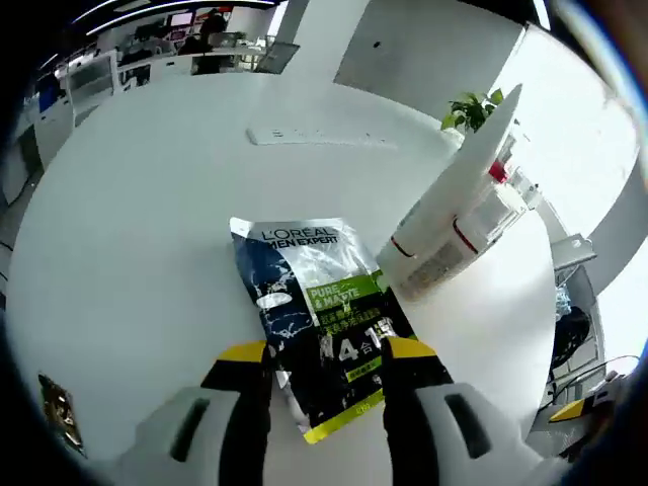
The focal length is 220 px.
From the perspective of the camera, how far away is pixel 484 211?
10.3 cm

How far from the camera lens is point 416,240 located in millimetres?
146

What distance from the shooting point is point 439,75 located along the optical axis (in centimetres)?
160.6

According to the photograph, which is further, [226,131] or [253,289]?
[226,131]

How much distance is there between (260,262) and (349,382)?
10.3 centimetres

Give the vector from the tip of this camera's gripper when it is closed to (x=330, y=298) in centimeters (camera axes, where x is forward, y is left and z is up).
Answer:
(2.3, -0.5, 1.2)

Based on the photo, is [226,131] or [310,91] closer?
[226,131]

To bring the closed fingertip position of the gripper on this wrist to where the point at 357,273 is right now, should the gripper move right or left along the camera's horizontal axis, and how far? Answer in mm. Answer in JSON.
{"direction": "right", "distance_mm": 27}

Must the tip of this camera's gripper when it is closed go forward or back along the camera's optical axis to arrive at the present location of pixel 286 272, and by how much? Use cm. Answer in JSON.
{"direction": "forward", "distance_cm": 2.3}

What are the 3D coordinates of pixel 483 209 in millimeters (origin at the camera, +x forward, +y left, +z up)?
(103, -95, 21)

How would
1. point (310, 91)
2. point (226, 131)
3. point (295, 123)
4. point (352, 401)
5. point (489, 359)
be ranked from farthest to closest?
point (310, 91) > point (295, 123) > point (226, 131) > point (489, 359) > point (352, 401)

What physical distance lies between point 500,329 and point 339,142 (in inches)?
14.71

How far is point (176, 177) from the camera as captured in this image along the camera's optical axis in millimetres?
179

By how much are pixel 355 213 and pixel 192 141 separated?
23.8 cm

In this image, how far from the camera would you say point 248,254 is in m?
0.15

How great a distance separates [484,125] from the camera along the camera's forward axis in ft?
0.26

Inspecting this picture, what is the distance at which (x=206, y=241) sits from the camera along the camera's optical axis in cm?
15.1

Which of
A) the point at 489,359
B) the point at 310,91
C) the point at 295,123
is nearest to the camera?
the point at 489,359

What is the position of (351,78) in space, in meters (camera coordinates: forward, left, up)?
(2.433, -0.359, 2.411)

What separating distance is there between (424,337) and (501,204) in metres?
0.12

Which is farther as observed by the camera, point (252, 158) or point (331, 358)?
point (252, 158)

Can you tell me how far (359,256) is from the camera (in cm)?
18.1

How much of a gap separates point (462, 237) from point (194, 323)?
7.18 inches

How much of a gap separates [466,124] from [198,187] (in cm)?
97.2

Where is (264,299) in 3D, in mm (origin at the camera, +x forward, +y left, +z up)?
(134, 41, -37)

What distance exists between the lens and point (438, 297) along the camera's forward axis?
192 millimetres

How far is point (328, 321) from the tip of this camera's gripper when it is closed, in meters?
0.01
